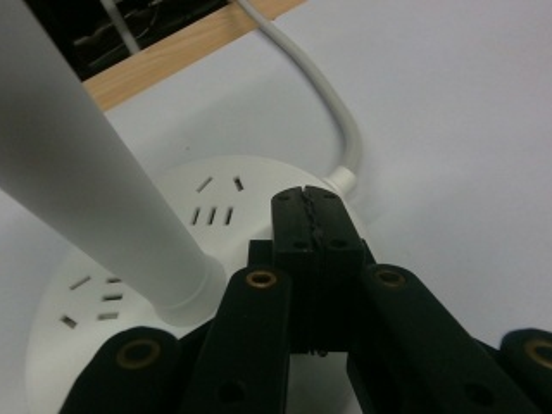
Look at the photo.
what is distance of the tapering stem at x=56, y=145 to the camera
6.2 cm
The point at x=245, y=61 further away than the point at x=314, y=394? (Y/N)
Y
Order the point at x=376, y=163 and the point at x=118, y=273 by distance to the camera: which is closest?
the point at x=118, y=273
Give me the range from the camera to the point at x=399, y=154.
16.9 cm
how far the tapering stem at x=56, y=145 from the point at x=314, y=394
7.4 cm
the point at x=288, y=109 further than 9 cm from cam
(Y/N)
Y
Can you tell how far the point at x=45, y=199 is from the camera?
6.7 cm
